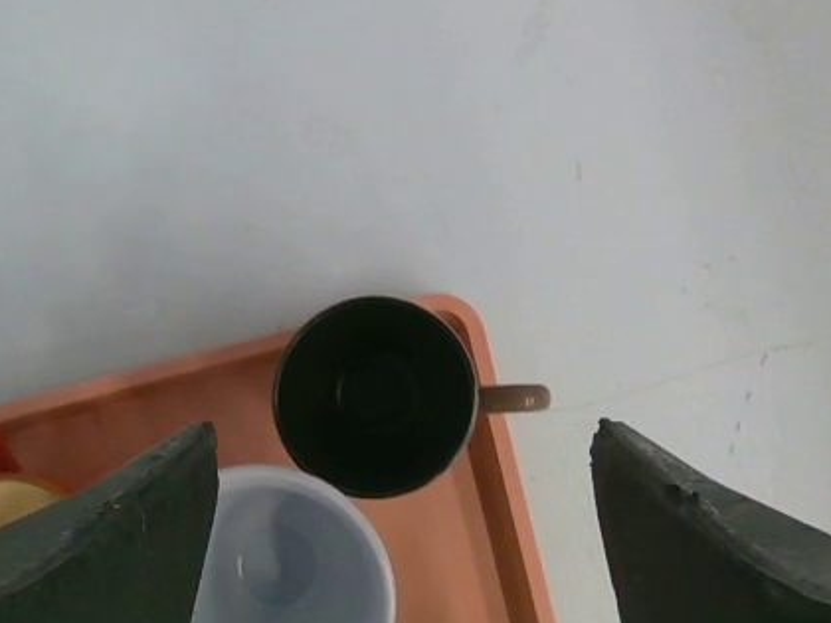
Holding the dark mug @ (378,396) in place, would the gripper need a rightward shift to come in line with it? -> no
Which sideways move, left or right, gets the gripper away from the orange tray @ (475,610)? -> left
If the camera-carrying gripper advances 20 cm, do the fingertips stop short of the point even with the dark mug @ (378,396)? -> no
In the picture, does the path from the orange tray @ (475,610) to the dark mug @ (378,396) go down or up? -> up
